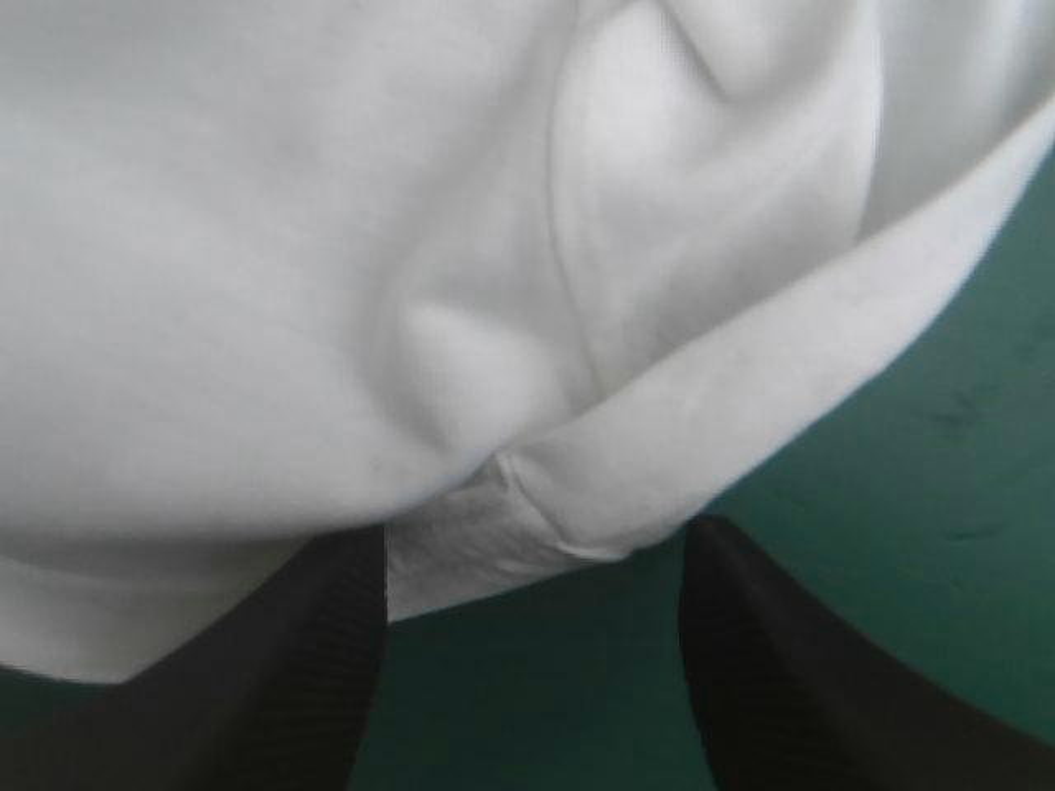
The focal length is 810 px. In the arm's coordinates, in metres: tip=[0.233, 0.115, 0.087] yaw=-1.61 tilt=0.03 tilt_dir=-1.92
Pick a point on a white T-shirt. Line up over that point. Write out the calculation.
White T-shirt: pixel (488, 276)
Spot straight below the gripper: (534, 571)
Offset right in the image ≈ -0.007 m
Offset up in the image ≈ 0.046 m
Image right, in the arm's axes = (cos(yaw), sin(yaw)) = (cos(-1.61), sin(-1.61)) = (-0.039, -0.999)
Image up, in the arm's axes = (-sin(yaw), cos(yaw)) = (0.999, -0.039)
Move = offset right * image right + offset up * image up = -0.007 * (-0.039, -0.999) + 0.046 * (0.999, -0.039) = (0.046, 0.005) m
New position = tip + move = (0.233, 0.115) + (0.046, 0.005) = (0.279, 0.120) m
Distance to move = sqrt(0.046^2 + 0.005^2) = 0.046 m
Lined up before moving (within 0.02 m)? 0.046 >= 0.02, so no
